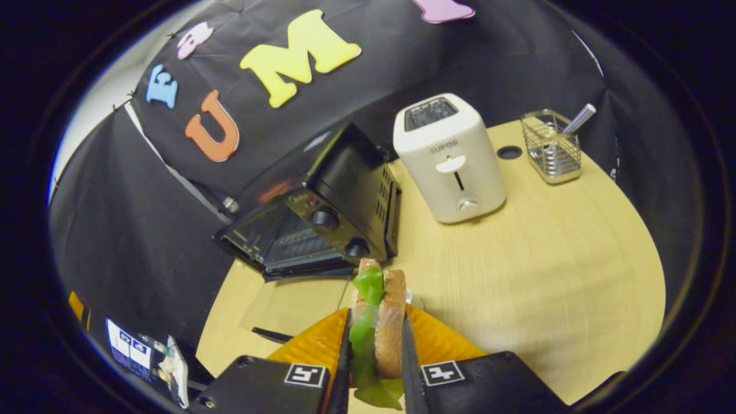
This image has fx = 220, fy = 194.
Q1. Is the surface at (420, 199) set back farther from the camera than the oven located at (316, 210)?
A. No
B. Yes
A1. B

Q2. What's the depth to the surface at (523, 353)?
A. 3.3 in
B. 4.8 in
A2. B

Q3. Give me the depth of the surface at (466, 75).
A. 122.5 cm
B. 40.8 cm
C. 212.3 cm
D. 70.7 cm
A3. B

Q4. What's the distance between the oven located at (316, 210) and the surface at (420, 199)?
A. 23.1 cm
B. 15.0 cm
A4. A

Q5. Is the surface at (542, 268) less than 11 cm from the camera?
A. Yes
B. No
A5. B

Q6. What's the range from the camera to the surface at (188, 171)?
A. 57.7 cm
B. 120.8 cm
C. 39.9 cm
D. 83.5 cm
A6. D

